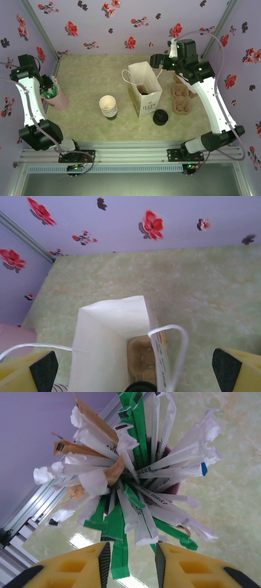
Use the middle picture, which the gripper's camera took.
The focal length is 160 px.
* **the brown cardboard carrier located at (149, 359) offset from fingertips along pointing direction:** 25 cm
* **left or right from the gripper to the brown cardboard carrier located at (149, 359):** right
